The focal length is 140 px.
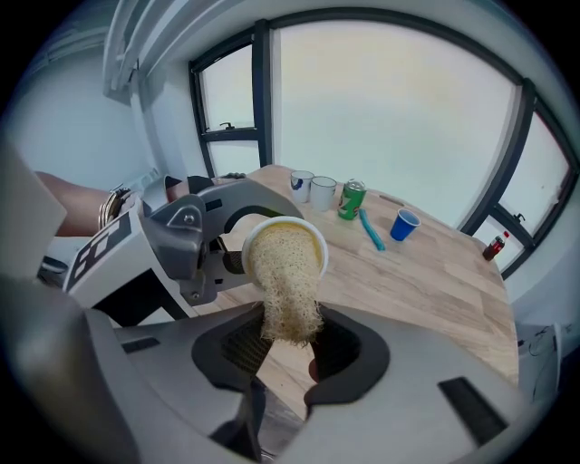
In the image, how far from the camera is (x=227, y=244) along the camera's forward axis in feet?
1.09

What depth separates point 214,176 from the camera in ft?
5.10

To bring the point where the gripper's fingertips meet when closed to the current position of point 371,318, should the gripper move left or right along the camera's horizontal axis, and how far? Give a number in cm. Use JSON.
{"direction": "right", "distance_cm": 5.4}

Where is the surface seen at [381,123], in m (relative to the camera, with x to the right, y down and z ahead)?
(0.517, -0.634, 0.569)

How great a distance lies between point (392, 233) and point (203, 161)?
190.2 centimetres

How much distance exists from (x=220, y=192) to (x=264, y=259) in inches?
2.38

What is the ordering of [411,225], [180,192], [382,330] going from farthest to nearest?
[411,225] → [180,192] → [382,330]

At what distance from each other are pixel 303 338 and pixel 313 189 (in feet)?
1.26

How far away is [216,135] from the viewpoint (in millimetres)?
1102

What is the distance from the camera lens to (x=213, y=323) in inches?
2.45

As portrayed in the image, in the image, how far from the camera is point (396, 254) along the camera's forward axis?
0.32 m

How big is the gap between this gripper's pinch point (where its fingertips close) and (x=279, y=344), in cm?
14.9

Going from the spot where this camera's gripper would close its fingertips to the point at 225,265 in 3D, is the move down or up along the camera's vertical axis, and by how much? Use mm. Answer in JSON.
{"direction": "up", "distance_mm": 25}

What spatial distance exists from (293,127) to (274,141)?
203mm

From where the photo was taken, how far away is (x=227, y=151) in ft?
3.94

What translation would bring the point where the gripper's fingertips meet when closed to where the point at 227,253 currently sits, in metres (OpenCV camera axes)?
(-0.049, -0.036, 0.008)

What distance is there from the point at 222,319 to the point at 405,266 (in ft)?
1.31

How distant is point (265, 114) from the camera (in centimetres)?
77.3

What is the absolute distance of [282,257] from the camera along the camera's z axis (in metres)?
0.10

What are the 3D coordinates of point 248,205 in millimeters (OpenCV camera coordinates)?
(-34, -23, 105)

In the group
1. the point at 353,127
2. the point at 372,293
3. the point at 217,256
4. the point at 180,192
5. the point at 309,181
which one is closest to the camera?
the point at 180,192

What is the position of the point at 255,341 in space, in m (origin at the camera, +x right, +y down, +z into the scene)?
(-0.023, 0.069, 0.074)

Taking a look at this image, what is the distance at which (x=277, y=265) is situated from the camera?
103 mm

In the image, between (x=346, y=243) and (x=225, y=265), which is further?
(x=346, y=243)

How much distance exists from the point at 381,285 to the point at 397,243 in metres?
0.17

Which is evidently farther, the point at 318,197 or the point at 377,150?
the point at 377,150

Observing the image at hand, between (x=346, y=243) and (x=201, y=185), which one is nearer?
(x=201, y=185)
